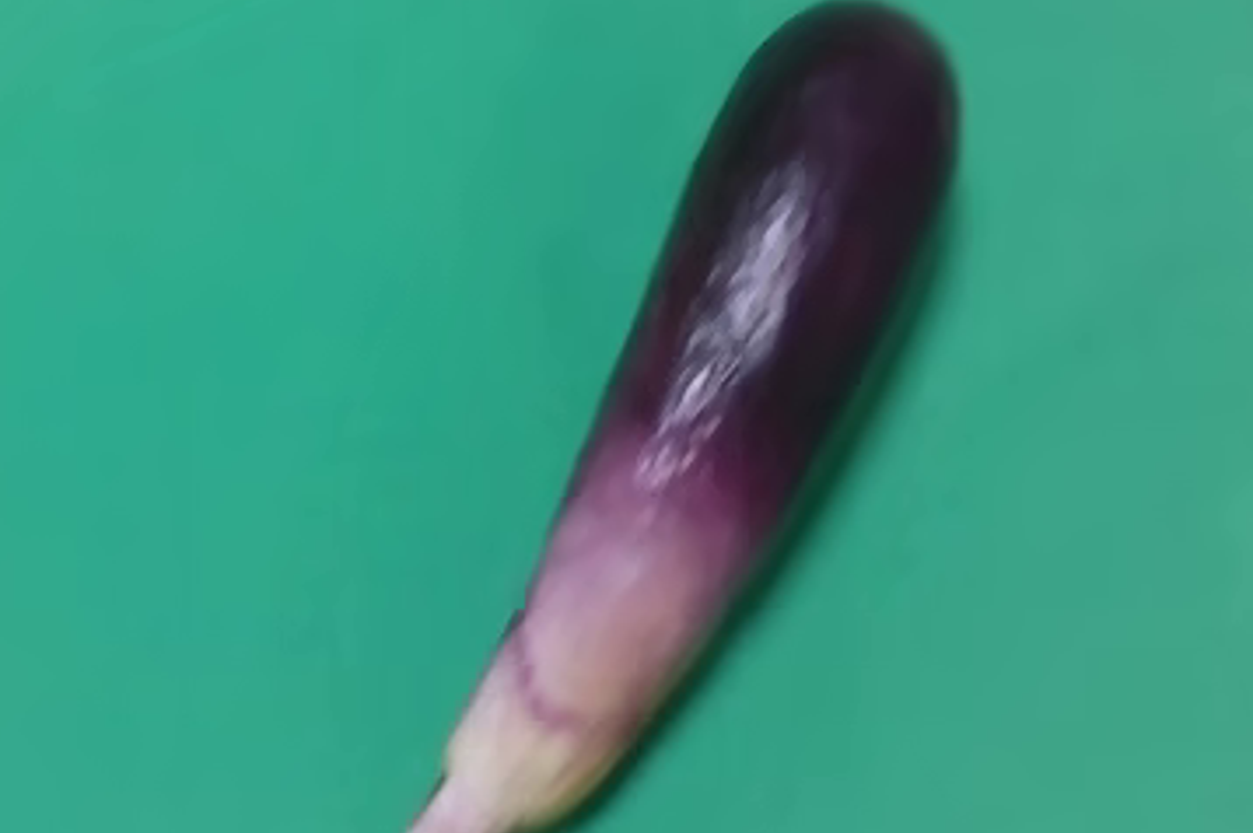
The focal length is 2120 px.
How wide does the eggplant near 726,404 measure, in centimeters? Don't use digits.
three centimetres
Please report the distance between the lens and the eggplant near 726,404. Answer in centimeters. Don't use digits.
thirty-four centimetres
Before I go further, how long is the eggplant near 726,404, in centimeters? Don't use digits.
fifteen centimetres
